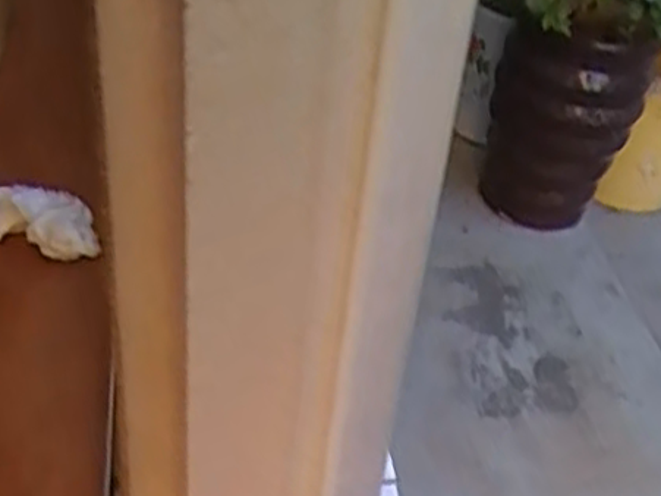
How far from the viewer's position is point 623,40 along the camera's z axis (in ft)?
6.267

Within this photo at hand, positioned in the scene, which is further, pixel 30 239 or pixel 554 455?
pixel 554 455

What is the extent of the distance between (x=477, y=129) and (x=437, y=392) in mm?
648

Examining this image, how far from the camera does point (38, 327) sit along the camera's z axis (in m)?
0.601

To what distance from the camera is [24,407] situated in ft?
1.854

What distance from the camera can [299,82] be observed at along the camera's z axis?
8.8cm

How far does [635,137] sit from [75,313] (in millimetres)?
1991

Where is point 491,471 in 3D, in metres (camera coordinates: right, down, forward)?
(0.267, 0.372, 1.621)

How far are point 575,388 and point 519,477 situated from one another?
261mm

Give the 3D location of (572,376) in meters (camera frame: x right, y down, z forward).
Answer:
(0.451, 0.240, 1.829)

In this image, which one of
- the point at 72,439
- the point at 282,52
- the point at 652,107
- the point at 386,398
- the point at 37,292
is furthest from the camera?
the point at 652,107

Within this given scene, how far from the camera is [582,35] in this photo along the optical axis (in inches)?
73.85

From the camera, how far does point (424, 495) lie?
4.864ft

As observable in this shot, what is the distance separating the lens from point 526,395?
1.770 metres

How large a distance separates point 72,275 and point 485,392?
4.140ft

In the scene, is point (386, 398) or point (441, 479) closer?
point (386, 398)

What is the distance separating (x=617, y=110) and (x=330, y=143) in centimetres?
201.0

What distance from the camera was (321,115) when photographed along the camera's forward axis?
92 mm

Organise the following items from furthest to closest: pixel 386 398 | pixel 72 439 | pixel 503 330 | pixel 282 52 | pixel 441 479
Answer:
pixel 503 330 → pixel 441 479 → pixel 72 439 → pixel 386 398 → pixel 282 52

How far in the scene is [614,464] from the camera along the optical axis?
1.705 m

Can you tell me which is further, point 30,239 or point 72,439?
point 30,239

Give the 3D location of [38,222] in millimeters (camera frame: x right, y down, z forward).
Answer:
(-196, -17, 639)

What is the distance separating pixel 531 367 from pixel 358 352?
5.891ft
